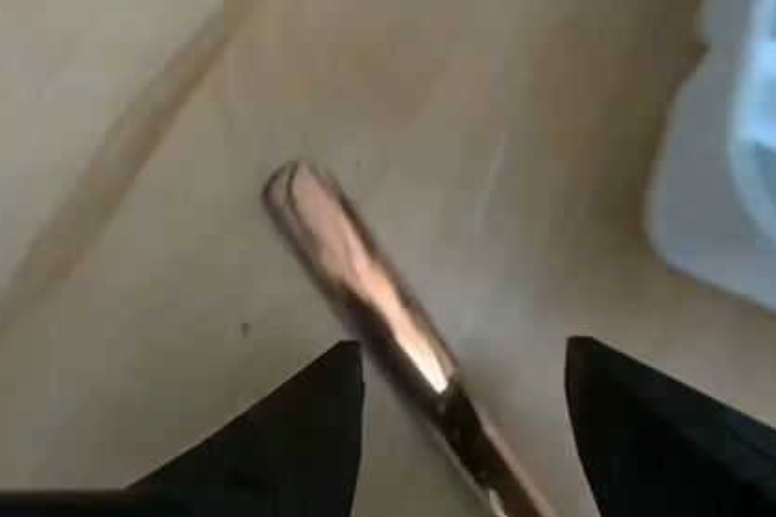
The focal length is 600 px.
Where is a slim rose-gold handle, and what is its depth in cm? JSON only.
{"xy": [363, 301], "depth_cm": 13.1}
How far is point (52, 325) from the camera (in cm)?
12.0
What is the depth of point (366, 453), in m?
0.126
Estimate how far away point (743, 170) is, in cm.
10.1
